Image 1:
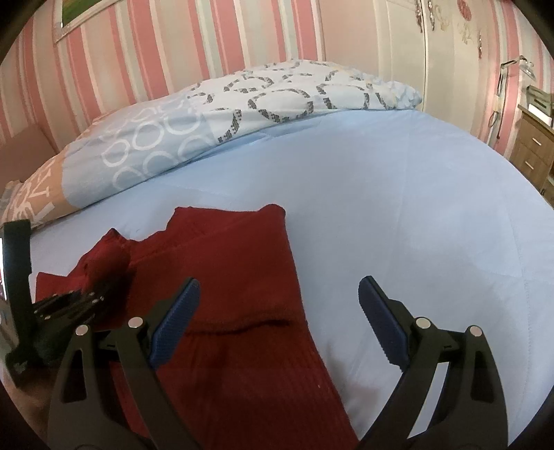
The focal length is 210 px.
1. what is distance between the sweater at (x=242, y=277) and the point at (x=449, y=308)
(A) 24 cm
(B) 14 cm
A
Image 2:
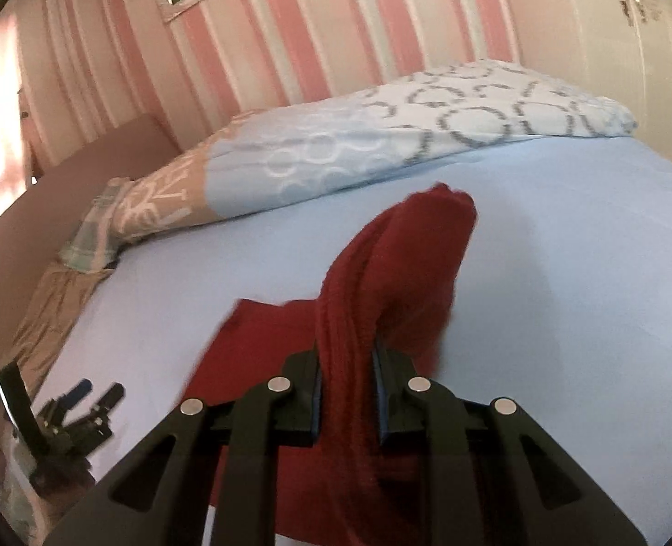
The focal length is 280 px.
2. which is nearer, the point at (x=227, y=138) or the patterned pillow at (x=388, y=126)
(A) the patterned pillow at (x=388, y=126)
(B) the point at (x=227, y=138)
A
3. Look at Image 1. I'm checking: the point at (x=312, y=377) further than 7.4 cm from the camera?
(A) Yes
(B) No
A
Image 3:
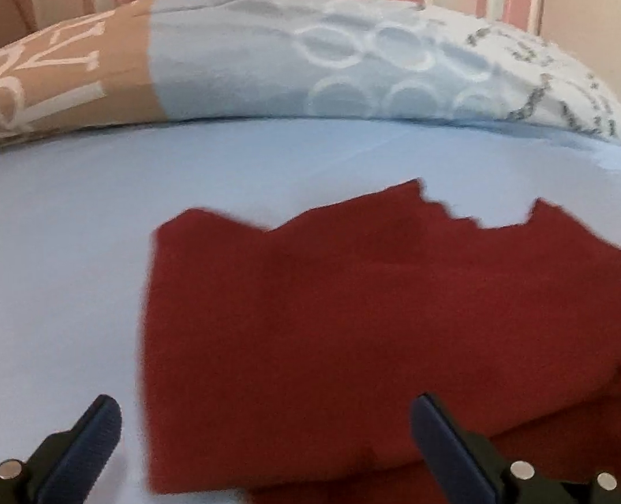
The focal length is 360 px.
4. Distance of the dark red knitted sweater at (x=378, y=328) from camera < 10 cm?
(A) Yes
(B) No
B
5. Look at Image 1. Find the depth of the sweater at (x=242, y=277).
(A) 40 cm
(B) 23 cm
B
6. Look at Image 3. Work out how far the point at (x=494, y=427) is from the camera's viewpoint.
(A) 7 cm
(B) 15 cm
B
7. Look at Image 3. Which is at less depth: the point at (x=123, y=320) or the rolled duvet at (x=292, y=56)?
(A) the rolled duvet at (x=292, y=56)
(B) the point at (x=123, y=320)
B
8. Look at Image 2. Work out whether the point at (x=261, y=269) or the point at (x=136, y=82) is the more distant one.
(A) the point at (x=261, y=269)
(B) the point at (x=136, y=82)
B
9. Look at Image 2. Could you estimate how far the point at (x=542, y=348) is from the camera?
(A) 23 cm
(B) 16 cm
A
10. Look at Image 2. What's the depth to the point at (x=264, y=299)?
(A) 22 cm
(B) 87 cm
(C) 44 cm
C
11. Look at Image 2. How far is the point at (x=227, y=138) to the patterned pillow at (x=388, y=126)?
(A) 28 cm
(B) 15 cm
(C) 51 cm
C
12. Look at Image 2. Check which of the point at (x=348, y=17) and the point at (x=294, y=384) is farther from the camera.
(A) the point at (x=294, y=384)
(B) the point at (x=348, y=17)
B
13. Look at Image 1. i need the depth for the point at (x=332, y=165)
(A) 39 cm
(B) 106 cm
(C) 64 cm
A
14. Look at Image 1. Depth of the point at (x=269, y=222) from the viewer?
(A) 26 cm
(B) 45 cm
A
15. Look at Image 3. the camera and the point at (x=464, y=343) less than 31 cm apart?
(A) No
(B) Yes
B
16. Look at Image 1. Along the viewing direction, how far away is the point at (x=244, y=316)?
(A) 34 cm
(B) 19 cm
B
